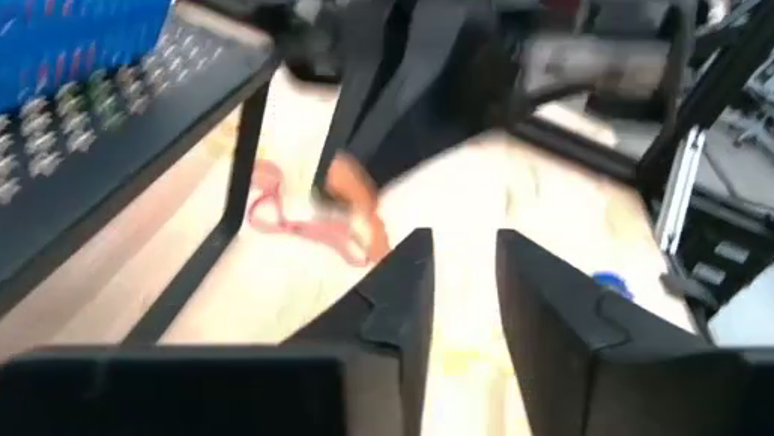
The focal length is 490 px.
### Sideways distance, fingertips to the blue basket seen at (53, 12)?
Roughly 13.0 cm to the left.

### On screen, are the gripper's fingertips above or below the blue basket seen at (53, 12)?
The gripper's fingertips appear below the blue basket seen at (53, 12) in the photo.

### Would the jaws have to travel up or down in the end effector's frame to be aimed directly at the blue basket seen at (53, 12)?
The gripper should go up.

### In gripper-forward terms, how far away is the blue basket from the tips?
Roughly 6.6 cm.

